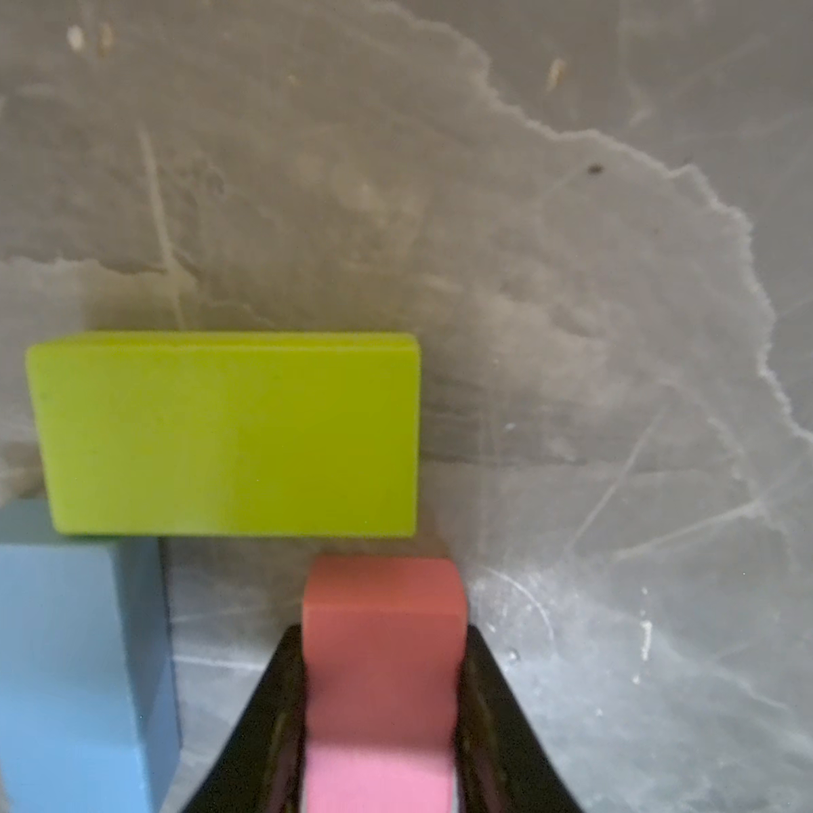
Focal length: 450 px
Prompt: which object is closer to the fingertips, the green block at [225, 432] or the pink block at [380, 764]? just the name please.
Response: pink block

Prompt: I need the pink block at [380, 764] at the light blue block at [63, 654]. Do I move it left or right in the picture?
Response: left

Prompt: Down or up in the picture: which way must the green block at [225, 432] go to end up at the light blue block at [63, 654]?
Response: down

